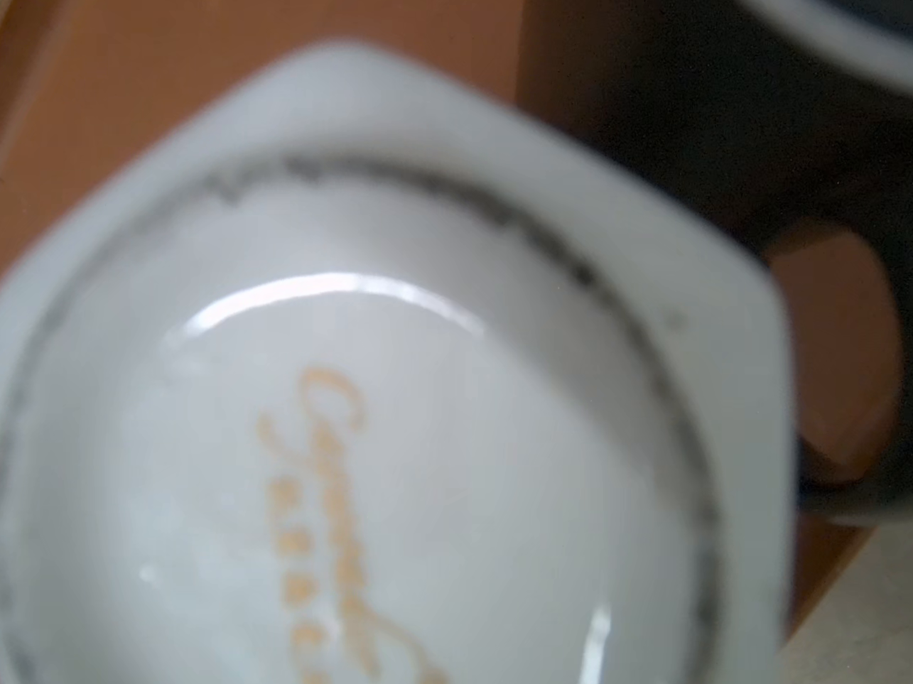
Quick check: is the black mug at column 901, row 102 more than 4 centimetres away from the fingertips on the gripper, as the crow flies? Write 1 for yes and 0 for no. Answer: 1
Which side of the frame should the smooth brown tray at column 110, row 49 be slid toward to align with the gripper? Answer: right
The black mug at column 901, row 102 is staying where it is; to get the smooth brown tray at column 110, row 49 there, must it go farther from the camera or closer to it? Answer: closer
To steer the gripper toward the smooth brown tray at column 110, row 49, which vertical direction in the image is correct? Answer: up
